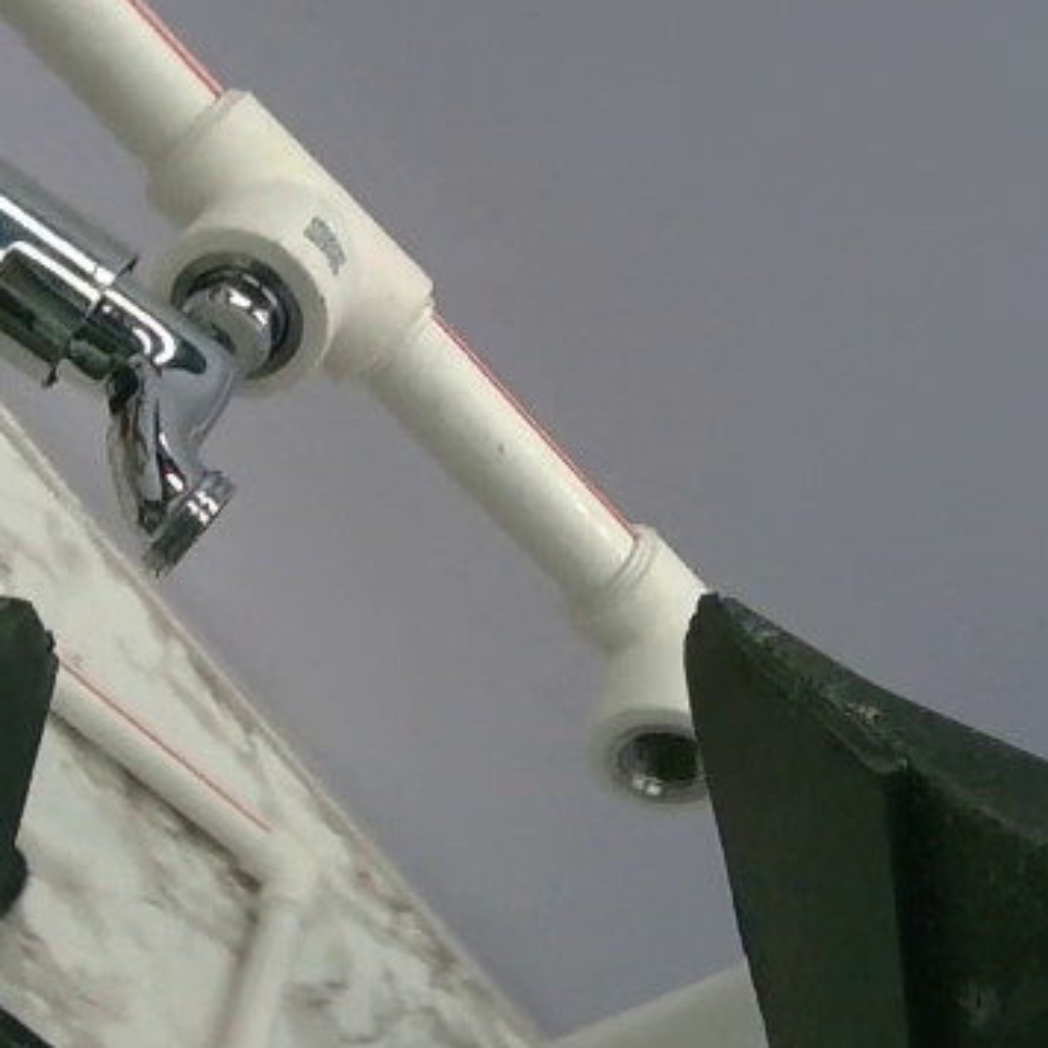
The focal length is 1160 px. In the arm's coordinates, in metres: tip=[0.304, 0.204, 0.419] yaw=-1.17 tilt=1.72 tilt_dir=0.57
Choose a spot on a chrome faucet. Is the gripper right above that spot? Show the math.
Chrome faucet: pixel (7, 266)
Spot straight below the gripper: left of the picture
Offset right in the picture: about -0.054 m (measured parallel to the ground, though from here the point appears right of the landing spot)
Offset up in the picture: about 0.061 m
Picture right, in the arm's axes = (cos(yaw), sin(yaw)) = (cos(-1.17), sin(-1.17)) = (0.390, -0.921)
Picture up, in the arm's axes = (-sin(yaw), cos(yaw)) = (0.921, 0.390)
Move = offset right * picture right + offset up * picture up = -0.054 * (0.390, -0.921) + 0.061 * (0.921, 0.390) = (0.035, 0.074) m
Target = tip + move = (0.304, 0.204) + (0.035, 0.074) = (0.339, 0.278) m
Distance to move = sqrt(0.035^2 + 0.074^2) = 0.082 m
Lined up (within 0.02 m)? 0.082 >= 0.02, so no
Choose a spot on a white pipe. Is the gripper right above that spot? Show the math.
White pipe: pixel (702, 1025)
Spot straight below the gripper: left of the picture
Offset right in the picture: about 0.271 m
Offset up in the picture: about 0.088 m
Picture right, in the arm's axes = (cos(yaw), sin(yaw)) = (cos(-1.17), sin(-1.17)) = (0.390, -0.921)
Picture up, in the arm's axes = (-sin(yaw), cos(yaw)) = (0.921, 0.390)
Move = offset right * picture right + offset up * picture up = 0.271 * (0.390, -0.921) + 0.088 * (0.921, 0.390) = (0.187, -0.215) m
Target = tip + move = (0.304, 0.204) + (0.187, -0.215) = (0.491, -0.011) m
Distance to move = sqrt(0.187^2 + (-0.215)^2) = 0.285 m
Lined up (within 0.02 m)? 0.285 >= 0.02, so no
